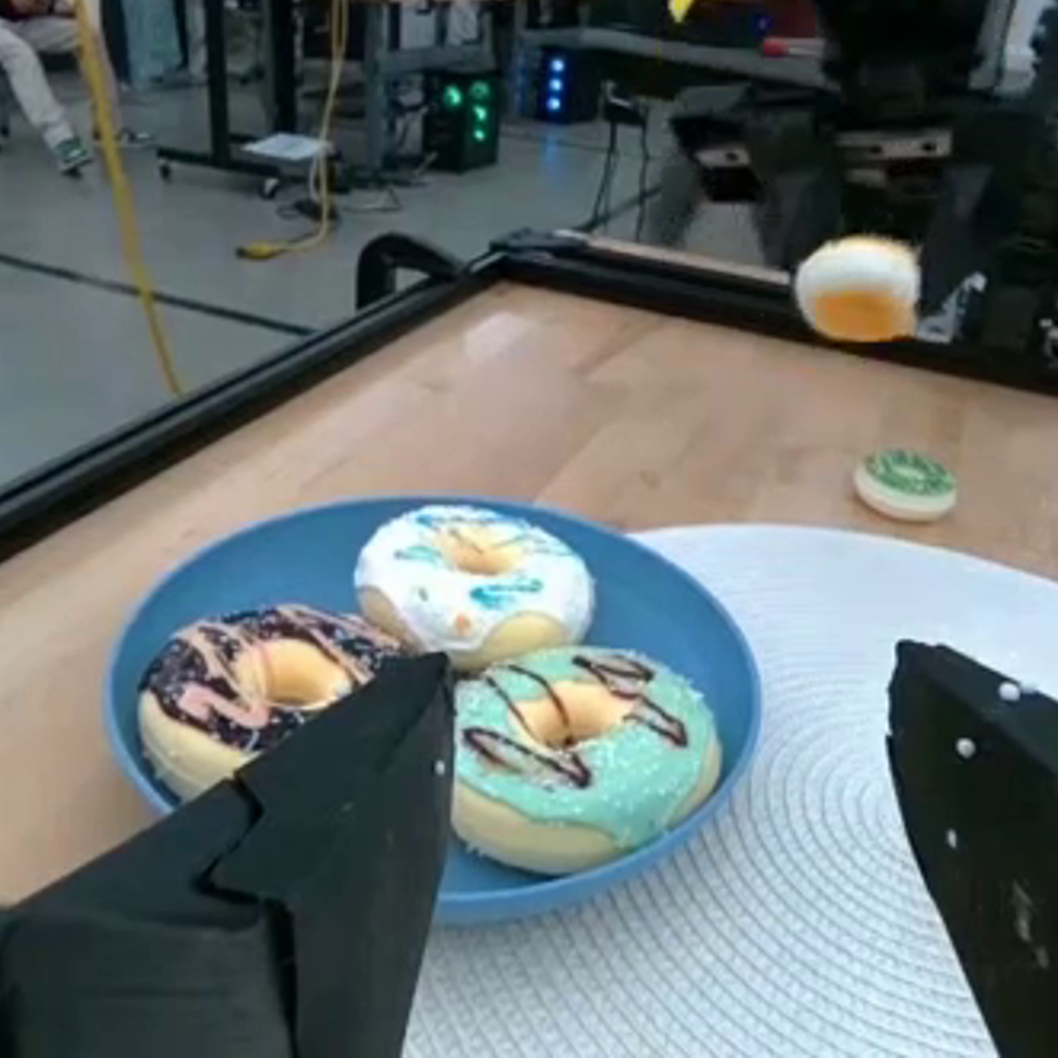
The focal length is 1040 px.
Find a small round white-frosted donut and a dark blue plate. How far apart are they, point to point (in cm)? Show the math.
Small round white-frosted donut: at (861, 273), depth ≈ 35.9 cm
Dark blue plate: at (286, 560), depth ≈ 38.8 cm
Offset in the image plane ≈ 23.1 cm
Depth offset = 38.8 - 35.9 = 2.9 cm
Straight-line distance = sqrt(offset in the image plane^2 + depth offset^2) = sqrt(23.1^2 + 2.9^2) = 23.3 cm
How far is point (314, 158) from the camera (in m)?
4.843
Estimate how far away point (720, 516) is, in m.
0.507
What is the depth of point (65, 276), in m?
3.632
